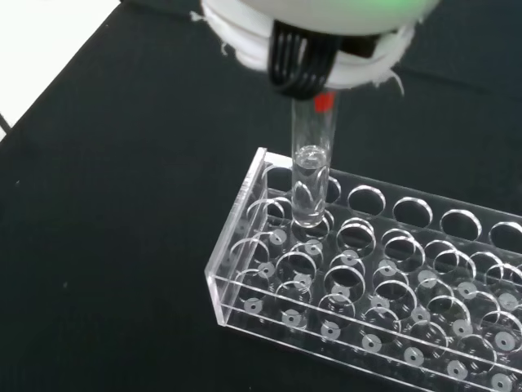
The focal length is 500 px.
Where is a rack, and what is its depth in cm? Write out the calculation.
Location: (368, 278)
Edge pixels: (353, 368), (401, 186)
Apparent span = √((401 − 353)² + (368 − 186)²) = 188 px
Actual span ≈ 10.8 cm
Distance = focal length × actual span / apparent span = 500 × 10.8 / 188 = 28.7 cm
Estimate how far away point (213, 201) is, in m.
0.35
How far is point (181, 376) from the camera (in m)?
0.28
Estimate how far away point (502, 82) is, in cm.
41.1
